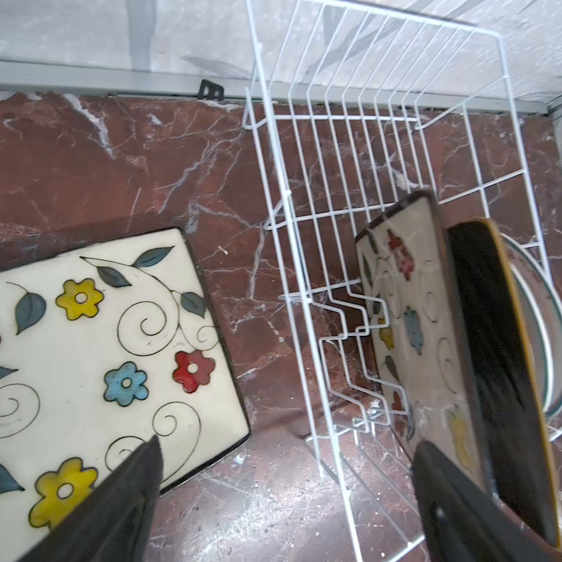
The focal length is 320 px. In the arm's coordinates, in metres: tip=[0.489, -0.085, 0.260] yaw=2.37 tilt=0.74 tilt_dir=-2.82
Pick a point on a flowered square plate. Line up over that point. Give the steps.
Flowered square plate: at (65, 356)
Where the gripper would land: (190, 380)
Error right in the image ~ -0.104 m
Error up in the image ~ 0.023 m
Image right, in the arm's axes = (cos(yaw), sin(yaw)) = (cos(2.37), sin(2.37)) = (-0.717, 0.697)
Image up, in the arm's axes = (-sin(yaw), cos(yaw)) = (-0.697, -0.717)
Move = error right * image right + error up * image up = -0.104 * (-0.717, 0.697) + 0.023 * (-0.697, -0.717) = (0.059, -0.089) m
New position = tip + move = (0.489, -0.085) + (0.059, -0.089) = (0.548, -0.174) m
Distance to move = sqrt(0.059**2 + (-0.089)**2) = 0.107 m
Lined up before the move (within 0.02 m)? 0.107 >= 0.02, so no
